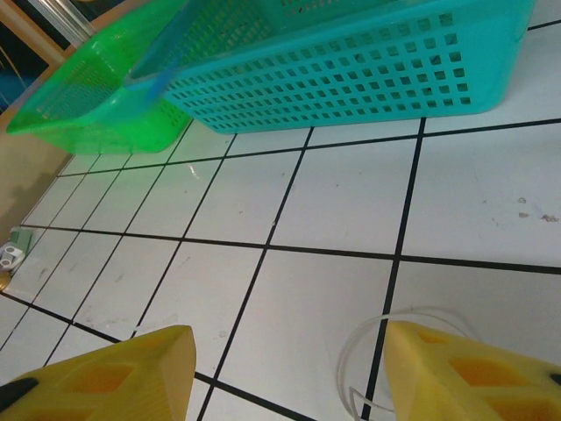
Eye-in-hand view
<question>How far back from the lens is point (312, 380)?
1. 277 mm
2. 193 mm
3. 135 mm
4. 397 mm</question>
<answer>2</answer>
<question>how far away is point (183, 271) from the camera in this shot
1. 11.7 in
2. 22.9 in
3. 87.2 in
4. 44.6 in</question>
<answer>1</answer>
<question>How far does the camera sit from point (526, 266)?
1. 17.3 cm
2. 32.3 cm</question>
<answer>1</answer>
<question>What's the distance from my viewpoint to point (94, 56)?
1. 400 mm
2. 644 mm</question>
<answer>2</answer>
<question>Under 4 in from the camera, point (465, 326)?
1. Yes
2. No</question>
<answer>2</answer>
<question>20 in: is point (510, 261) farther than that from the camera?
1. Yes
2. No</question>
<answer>2</answer>
